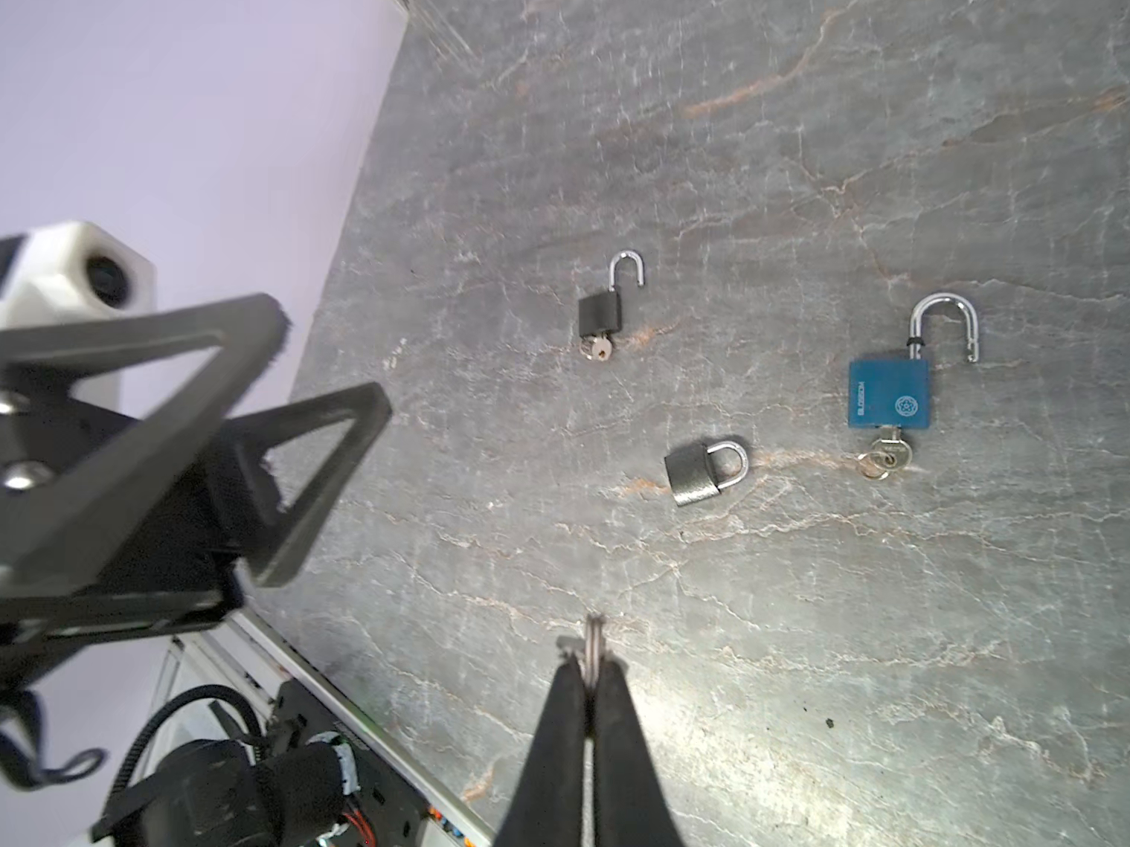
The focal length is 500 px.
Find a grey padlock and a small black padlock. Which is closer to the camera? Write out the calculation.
Grey padlock: pixel (689, 461), depth ≈ 31.8 cm
Small black padlock: pixel (599, 308), depth ≈ 37.7 cm
Comparison: 31.8 < 37.7
Closer to the camera: grey padlock
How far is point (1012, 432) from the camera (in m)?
0.253
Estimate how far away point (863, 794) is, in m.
0.254
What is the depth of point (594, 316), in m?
0.377
